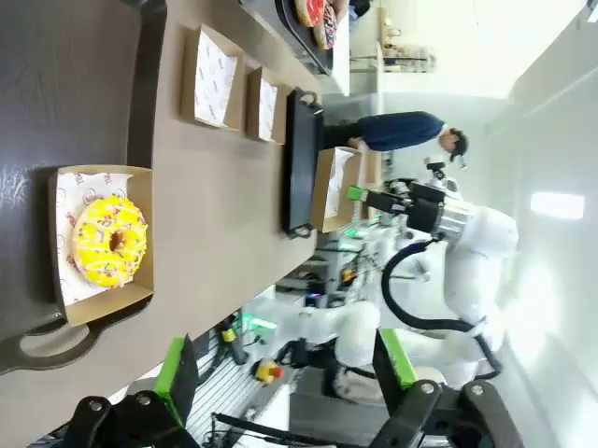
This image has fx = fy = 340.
Say the depth of the spot at (559, 110). I'd say 2.389 m.
Please give distance of the spot at (539, 380) from the yellow donut at pixel (110, 241). Around 3.362 m, point to point.
Which of the spot at (272, 306) and the yellow donut at pixel (110, 241) is the camera farther from? The spot at (272, 306), by depth.
What is the depth value of the spot at (579, 275)? It's about 1.972 m away.
Along the viewing direction, how far away is the spot at (177, 80)? The spot at (177, 80) sits about 0.433 m away.
Is distance camera to the spot at (220, 27) smaller than 0.7 m? Reply YES or NO. YES
How far back from the lens is the spot at (539, 380)? Somewhere near 2.254 m.
Estimate how far the spot at (272, 306) lies from the spot at (148, 53) in the physical scene. About 0.878 m apart.
